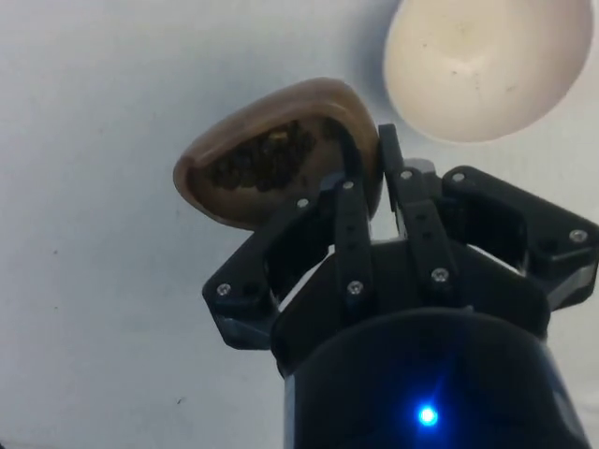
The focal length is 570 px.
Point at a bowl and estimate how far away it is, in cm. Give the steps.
Pixel: (478, 65)
Edges: (384, 71), (580, 71)
Size in pixels = 580 - 384 = 196 px
Real size ≈ 12.4 cm
Distance from the camera = focal length × real size / size in pixels = 570 × 12.4 / 196 = 36.1 cm
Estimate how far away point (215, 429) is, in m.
0.648
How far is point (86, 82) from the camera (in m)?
0.406
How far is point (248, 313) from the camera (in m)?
0.152
